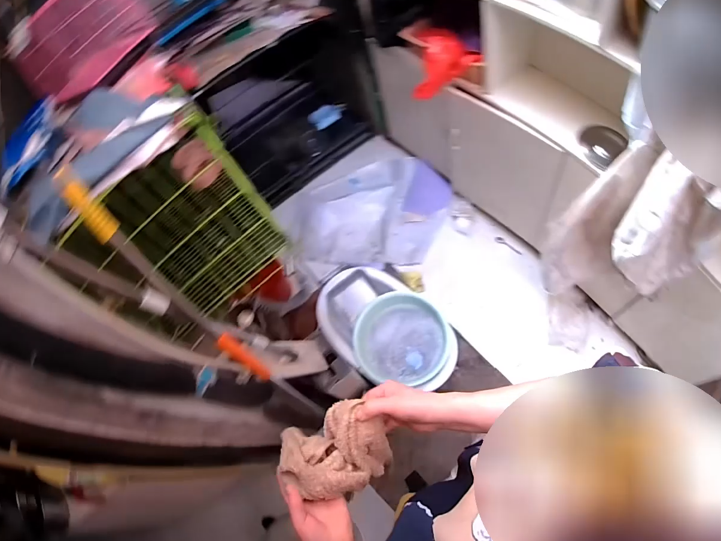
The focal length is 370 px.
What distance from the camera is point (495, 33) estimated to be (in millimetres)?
868

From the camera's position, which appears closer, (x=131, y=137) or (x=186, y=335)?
(x=131, y=137)

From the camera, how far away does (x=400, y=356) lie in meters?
1.342

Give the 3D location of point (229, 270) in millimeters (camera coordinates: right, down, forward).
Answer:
(-340, 2, 916)

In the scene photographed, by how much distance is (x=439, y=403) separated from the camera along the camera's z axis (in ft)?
1.419

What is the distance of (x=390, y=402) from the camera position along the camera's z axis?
0.450m

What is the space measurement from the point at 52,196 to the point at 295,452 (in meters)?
0.617

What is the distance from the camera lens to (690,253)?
663 mm

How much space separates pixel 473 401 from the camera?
42.4cm

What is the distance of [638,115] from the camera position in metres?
0.589

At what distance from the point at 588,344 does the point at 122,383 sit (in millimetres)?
1547

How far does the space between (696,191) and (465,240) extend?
3.665 ft

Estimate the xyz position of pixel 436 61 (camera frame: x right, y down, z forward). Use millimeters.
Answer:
(229, -638, 979)

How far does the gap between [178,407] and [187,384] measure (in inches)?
2.12

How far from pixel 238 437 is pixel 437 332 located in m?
0.806

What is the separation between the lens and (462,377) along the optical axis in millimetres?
1318

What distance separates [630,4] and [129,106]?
107.2 cm

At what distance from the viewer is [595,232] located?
906 mm

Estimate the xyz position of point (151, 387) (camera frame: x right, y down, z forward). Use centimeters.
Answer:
(-36.2, 20.3, 54.0)
